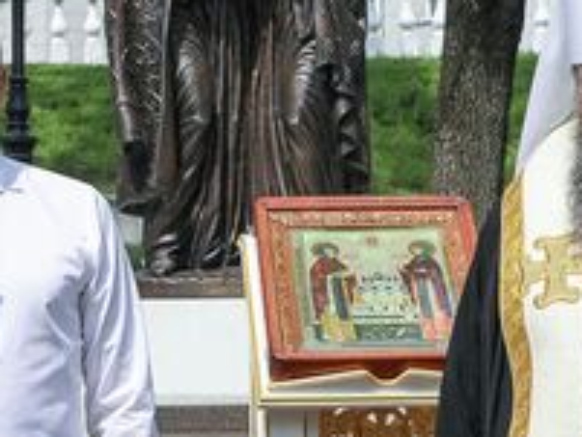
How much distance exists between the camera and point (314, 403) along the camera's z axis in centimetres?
702

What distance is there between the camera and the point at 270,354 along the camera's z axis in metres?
7.08

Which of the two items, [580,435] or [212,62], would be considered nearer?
[580,435]

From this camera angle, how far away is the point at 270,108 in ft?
40.1

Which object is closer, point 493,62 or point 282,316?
point 282,316

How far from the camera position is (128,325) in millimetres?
4661

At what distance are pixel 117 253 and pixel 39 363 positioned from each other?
0.28m

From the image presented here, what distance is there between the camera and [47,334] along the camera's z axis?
4.48 m

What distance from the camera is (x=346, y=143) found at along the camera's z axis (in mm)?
12324

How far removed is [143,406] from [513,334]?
2.75 ft

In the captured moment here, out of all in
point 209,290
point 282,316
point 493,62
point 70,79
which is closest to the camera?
point 282,316

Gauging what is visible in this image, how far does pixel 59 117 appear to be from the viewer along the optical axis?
28536mm

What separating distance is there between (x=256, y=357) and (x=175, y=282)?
486 cm

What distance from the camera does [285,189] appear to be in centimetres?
1217

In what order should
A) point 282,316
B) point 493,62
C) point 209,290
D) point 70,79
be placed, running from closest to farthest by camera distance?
1. point 282,316
2. point 209,290
3. point 493,62
4. point 70,79

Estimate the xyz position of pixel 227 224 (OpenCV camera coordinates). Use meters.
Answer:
(-0.31, 0.03, 12.22)

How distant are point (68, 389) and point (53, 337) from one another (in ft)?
0.36

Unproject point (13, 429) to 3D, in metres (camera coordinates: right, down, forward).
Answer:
(-0.49, 0.37, 4.41)

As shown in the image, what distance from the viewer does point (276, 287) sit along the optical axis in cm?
728

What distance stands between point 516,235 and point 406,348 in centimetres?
206

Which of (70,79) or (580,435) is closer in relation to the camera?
(580,435)

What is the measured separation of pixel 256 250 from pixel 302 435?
24.0 inches

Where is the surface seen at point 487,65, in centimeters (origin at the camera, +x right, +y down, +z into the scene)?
(118, -93, 1536)
